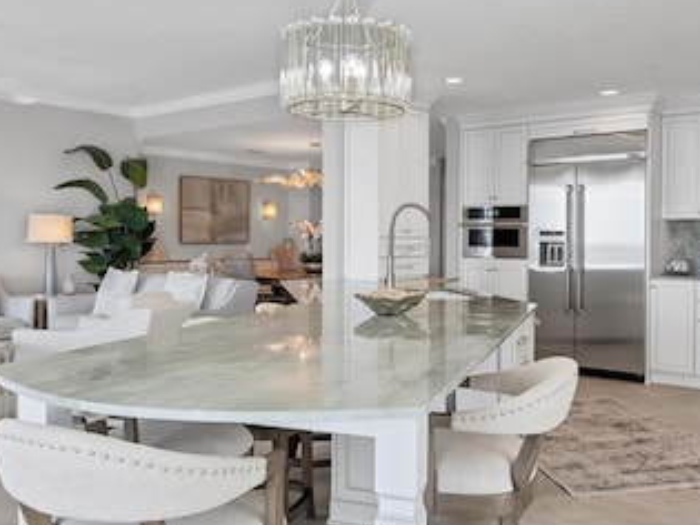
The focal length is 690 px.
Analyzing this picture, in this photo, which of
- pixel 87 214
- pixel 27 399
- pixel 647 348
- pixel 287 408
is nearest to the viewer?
pixel 287 408

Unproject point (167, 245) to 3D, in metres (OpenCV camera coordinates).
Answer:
(-2.41, -0.22, 9.28)

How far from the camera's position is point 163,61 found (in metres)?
5.71

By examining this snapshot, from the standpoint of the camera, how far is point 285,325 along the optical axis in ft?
8.66

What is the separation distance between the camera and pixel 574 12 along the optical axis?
131 inches

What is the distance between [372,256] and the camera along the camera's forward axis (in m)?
4.95

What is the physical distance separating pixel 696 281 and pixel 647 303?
1.36 ft

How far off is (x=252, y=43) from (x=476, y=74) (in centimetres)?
168

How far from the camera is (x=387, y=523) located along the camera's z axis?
56.6 inches

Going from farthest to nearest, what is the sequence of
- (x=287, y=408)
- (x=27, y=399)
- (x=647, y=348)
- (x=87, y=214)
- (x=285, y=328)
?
(x=87, y=214), (x=647, y=348), (x=285, y=328), (x=27, y=399), (x=287, y=408)

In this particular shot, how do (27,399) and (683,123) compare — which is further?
(683,123)

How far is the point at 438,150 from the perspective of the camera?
30.7 feet

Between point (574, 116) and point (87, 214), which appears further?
point (87, 214)

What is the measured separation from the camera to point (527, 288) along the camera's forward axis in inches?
241

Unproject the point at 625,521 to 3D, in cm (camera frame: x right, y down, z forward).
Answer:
(118, 110, 291)

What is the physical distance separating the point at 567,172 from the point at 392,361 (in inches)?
177

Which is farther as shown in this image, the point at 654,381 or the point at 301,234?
the point at 301,234

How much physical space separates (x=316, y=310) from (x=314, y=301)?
0.59 m

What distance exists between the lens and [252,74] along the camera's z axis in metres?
6.15

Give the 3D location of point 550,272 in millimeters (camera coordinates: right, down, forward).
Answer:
(1763, 87, 5977)

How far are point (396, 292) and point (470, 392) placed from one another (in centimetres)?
49

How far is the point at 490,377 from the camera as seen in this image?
245 centimetres

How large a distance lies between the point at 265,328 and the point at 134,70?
4247 millimetres
